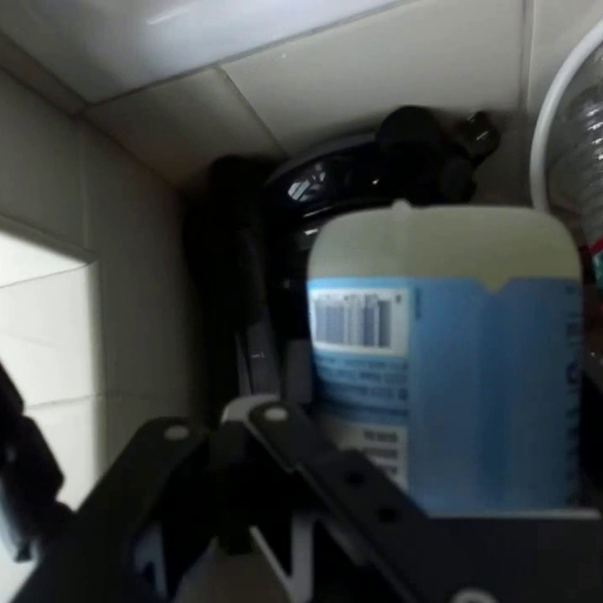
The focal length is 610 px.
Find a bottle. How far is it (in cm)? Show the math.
Location: (445, 286)
Endpoints: (314, 358), (579, 358)
Apparent size = 579 - 314 = 265 px
Actual size ≈ 5.8 cm
Depth = focal length · actual size / apparent size = 610 · 5.8 / 265 = 13.4 cm
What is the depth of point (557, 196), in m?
0.40
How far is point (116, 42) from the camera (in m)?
0.28
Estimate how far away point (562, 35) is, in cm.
32.2
